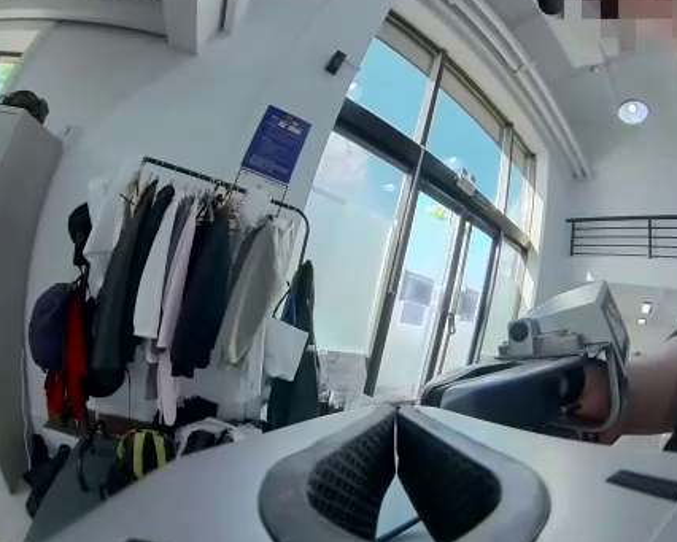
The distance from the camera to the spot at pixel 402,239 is 2.23 metres.
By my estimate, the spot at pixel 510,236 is 3.00 metres from the camera.
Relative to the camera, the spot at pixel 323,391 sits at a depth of 1.99 metres.
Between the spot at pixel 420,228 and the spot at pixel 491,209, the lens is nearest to the spot at pixel 420,228.
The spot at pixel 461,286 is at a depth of 2.60 metres.
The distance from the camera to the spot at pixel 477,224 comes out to 2.73 metres.
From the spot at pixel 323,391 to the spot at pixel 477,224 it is 2.68 metres.
